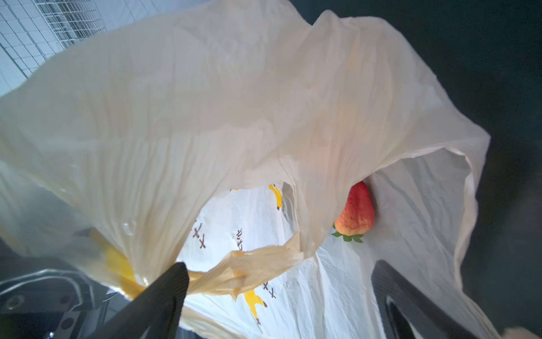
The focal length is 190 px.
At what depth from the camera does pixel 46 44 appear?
373 millimetres

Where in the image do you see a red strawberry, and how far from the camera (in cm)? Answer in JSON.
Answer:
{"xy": [356, 211], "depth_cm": 23.1}

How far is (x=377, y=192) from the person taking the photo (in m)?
0.239

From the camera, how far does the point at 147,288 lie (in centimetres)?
7.6

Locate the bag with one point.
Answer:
[205, 117]

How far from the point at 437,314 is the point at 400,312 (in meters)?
0.018

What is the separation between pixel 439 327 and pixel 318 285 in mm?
241

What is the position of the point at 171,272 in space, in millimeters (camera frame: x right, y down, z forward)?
(-46, 45, 87)

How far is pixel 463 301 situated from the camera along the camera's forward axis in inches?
6.98

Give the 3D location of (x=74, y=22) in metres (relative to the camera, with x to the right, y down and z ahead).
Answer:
(-0.385, -0.262, 0.369)

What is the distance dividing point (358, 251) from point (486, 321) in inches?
4.78

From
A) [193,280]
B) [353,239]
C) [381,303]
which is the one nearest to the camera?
[381,303]

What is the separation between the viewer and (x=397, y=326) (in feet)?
0.261

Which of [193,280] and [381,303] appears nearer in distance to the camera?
[381,303]

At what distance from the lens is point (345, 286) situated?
0.259 meters

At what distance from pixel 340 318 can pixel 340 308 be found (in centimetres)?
1.0

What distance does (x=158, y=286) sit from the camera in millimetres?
79

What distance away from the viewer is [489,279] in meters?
0.151

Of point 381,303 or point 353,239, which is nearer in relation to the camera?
point 381,303
